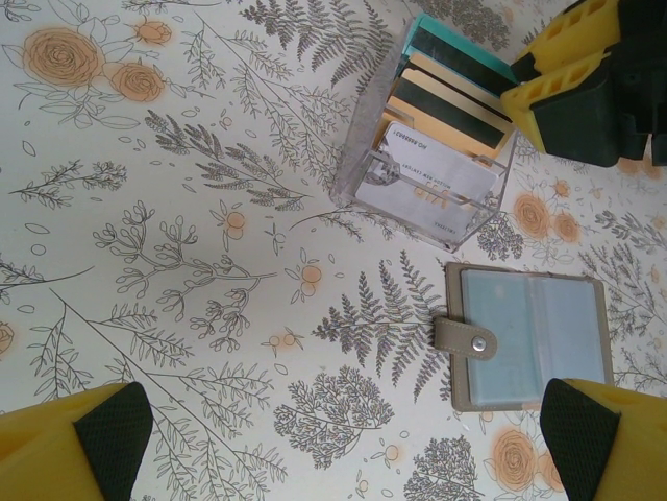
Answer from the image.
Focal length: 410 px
1. what's the real distance point <147, 62> to point <364, 289>
I need it in cm. Return JSON.
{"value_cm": 20.0}
2. what's the real distance point <64, 251> to point <95, 410>
I need it in cm. Return JSON.
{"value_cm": 16.9}
3. what's the real distance point <143, 139> to point <619, 349>
I need it in cm. Return JSON.
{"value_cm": 40.8}
4. How far back from the lens is point <253, 379> in cm? Return JSON.
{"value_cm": 23.1}
5. How much more remote from the camera is point <619, 349> than point <147, 62> in cm? Return JSON.
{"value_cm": 9.8}
6. what is distance of point <95, 410> to the camera
I need it in cm. Return JSON.
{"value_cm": 7.6}
7. Determine whether point <364, 289> is positioned at a distance of less than 10 centimeters from the camera. Return JSON.
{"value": false}
8. Quick one: depth of point <64, 251> in cm? Return JSON.
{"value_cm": 21.0}
